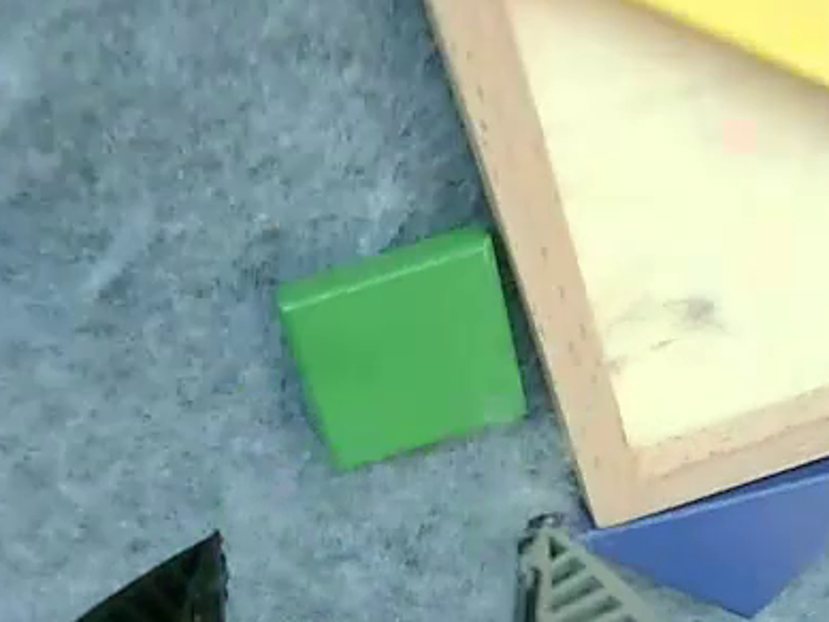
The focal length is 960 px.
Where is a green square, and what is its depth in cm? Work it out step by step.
Position in the image: (405, 348)
Opposite edges: (299, 380), (507, 318)
Size in the image = sqrt((507 - 299)^2 + (380 - 318)^2) = 217 px
Actual size: about 3.5 cm
Depth = focal length * actual size / size in the image = 960 * 3.5 / 217 = 15.5 cm
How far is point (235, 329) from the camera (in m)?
0.16
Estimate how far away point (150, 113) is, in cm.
14.2
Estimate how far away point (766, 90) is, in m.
0.14
